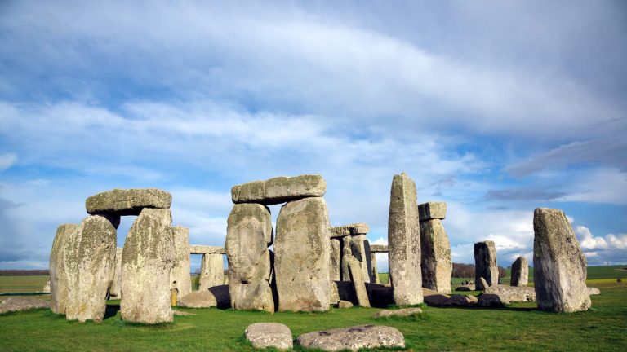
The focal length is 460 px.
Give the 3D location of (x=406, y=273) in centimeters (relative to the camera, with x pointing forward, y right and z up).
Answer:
(1397, 286, -299)

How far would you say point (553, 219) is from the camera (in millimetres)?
12102

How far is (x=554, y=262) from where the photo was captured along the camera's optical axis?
11.6 m

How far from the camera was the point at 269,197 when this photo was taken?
587 inches

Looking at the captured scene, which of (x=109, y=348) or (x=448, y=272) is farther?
(x=448, y=272)

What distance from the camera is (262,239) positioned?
49.3ft

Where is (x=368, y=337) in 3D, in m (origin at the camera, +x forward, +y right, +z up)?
(7.46, 0.90, -2.65)

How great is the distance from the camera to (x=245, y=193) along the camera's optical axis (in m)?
15.5

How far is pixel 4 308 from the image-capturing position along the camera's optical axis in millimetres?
14102

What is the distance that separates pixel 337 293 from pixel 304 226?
3.07m

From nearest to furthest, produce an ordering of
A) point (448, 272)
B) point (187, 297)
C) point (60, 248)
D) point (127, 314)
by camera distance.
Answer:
1. point (127, 314)
2. point (60, 248)
3. point (187, 297)
4. point (448, 272)

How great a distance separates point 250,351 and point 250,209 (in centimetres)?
800

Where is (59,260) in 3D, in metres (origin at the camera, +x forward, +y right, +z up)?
(12.88, -7.18, -2.39)

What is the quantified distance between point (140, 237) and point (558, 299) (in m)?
10.4

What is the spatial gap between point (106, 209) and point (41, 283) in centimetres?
3596

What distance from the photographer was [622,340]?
7930 mm

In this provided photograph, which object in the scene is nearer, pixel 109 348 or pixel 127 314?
pixel 109 348

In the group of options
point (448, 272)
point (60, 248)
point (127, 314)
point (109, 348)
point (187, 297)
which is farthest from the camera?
point (448, 272)

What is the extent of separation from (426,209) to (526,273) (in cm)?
556

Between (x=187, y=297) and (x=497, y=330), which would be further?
(x=187, y=297)

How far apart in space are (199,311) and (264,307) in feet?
7.31

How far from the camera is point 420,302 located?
14.2 metres

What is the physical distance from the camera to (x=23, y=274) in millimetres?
77312
